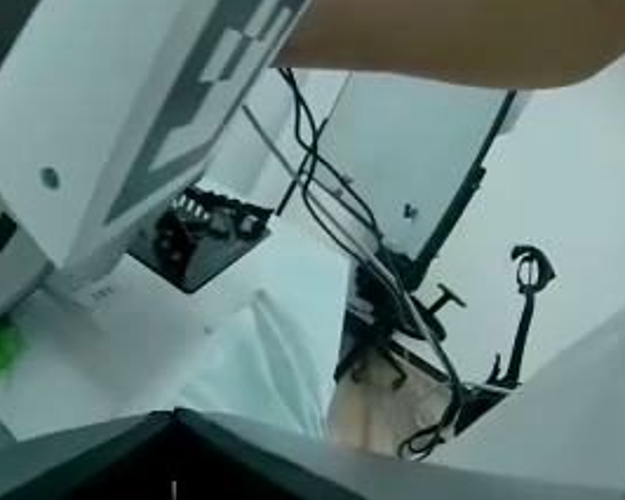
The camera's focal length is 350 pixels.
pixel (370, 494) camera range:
53 millimeters
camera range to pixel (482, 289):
2603 millimeters
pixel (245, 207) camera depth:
366 millimeters
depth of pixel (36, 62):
33 millimeters
